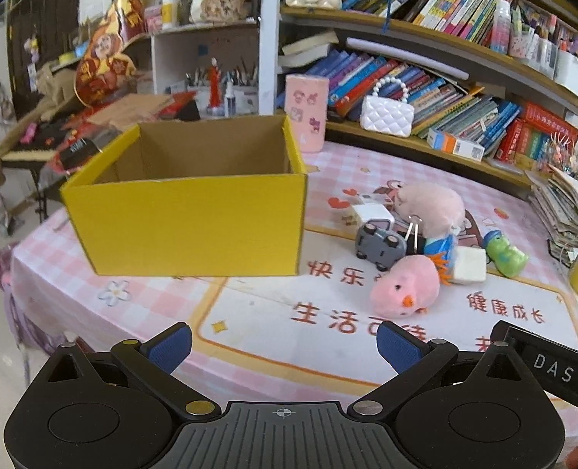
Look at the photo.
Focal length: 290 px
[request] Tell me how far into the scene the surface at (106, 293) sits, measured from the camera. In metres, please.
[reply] 0.260
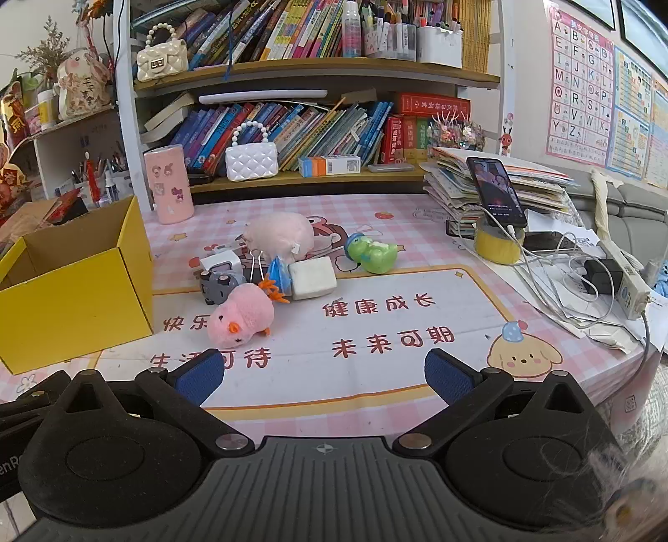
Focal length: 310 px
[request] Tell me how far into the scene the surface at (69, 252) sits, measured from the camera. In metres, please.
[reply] 0.399
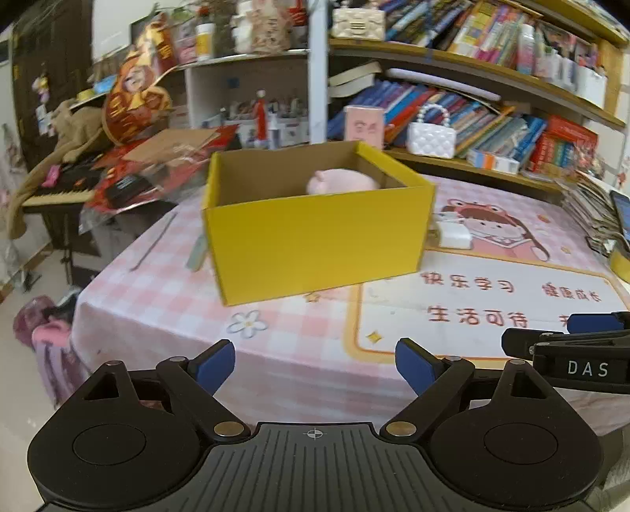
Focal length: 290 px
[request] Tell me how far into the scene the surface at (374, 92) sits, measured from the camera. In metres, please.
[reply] 0.662
